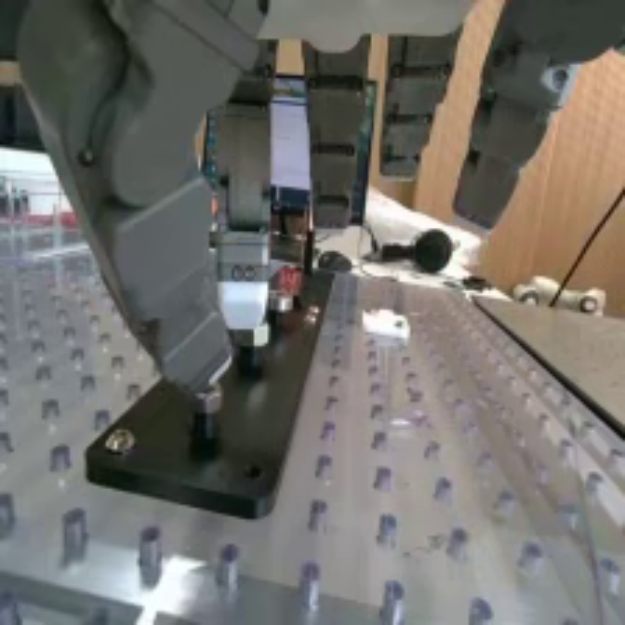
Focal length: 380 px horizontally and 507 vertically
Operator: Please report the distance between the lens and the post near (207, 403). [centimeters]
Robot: 14.6 centimeters, roughly.
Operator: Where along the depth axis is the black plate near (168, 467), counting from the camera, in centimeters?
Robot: Maybe 13.3 centimeters.
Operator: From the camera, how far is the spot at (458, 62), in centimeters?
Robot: Estimated at 252.1 centimeters.
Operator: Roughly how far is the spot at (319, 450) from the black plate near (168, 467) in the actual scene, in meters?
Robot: Close to 0.063 meters.
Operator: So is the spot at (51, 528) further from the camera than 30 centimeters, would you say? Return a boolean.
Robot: False
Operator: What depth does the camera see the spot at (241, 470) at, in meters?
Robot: About 0.137 meters from the camera.
